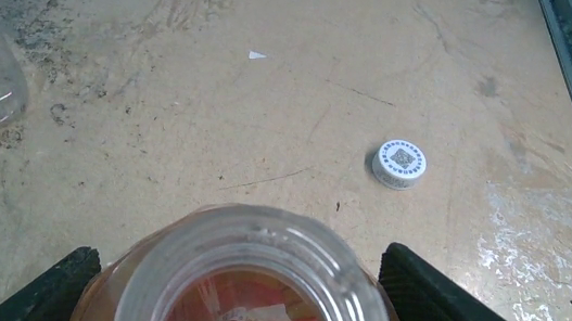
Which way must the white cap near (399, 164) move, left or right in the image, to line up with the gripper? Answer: left
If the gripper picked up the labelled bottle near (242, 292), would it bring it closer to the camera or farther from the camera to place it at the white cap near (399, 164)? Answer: farther
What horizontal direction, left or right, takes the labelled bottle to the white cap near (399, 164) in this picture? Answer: right
